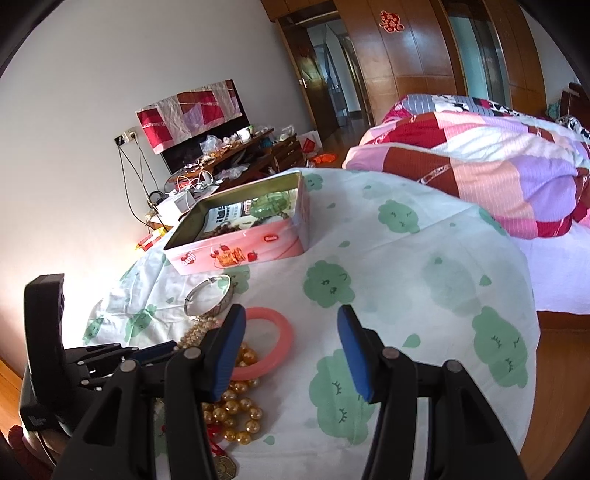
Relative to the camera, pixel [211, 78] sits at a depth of 150.6 cm.
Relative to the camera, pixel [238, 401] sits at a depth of 13.8 cm.
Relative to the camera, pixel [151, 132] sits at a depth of 110.5 cm.
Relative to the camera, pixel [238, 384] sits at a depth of 14.5 cm.
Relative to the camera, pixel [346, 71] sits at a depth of 310.1 cm.
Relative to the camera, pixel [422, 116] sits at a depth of 58.2 cm.
